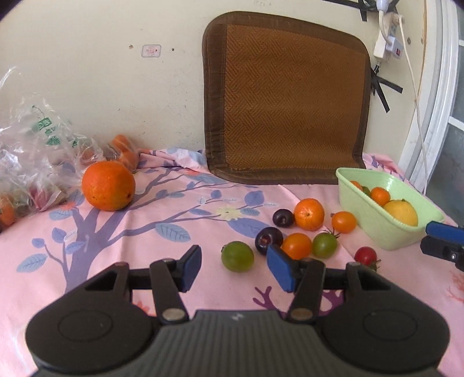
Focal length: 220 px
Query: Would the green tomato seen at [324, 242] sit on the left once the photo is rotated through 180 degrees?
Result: Yes
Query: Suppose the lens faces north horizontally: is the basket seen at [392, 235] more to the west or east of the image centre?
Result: East
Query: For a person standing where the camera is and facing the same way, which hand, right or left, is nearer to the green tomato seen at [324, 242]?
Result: Right
